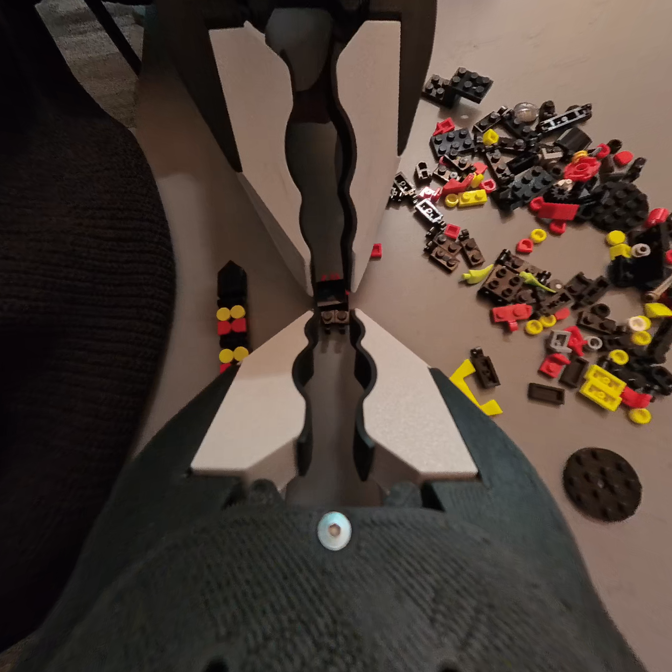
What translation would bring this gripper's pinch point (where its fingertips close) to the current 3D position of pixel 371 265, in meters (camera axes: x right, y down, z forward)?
(0.022, -0.028, 0.018)

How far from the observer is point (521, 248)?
0.16 meters

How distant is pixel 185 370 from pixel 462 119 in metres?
0.24

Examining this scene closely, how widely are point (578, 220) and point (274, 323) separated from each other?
0.19 m

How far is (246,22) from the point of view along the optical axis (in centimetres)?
9.5

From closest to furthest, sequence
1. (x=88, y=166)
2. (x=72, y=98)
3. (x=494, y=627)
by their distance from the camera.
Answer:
1. (x=494, y=627)
2. (x=88, y=166)
3. (x=72, y=98)

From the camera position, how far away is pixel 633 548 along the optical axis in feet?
0.43

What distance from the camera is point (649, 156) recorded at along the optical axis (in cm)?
17.2

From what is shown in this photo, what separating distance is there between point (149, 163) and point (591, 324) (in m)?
0.29

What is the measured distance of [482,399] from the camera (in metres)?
0.15

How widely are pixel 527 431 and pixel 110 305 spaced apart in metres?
0.23

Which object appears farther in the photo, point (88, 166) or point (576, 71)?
point (576, 71)

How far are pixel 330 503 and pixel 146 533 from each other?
10.9cm

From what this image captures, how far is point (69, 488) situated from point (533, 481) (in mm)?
191

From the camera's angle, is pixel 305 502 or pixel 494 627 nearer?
pixel 494 627

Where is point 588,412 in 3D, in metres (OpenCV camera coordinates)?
(0.129, 0.039, 0.145)

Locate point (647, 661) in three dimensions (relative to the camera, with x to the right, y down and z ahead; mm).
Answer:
(134, 140, 122)

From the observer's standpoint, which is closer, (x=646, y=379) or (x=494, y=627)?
(x=494, y=627)

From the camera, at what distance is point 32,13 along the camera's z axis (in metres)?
0.19

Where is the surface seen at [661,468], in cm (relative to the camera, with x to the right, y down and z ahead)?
(15.8, 6.4, 13.7)

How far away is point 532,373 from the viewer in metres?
0.15

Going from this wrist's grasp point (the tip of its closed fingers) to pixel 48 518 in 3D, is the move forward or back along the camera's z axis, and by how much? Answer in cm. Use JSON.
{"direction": "back", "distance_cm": 2.2}

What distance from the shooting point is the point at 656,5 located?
19.5 centimetres

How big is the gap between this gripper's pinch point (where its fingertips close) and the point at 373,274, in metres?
0.04

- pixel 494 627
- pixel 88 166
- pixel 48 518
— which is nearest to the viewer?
pixel 494 627

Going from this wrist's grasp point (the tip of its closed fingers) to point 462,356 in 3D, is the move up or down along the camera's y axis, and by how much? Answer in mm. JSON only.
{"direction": "down", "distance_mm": 26}

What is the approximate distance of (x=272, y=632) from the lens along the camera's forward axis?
3.9 centimetres
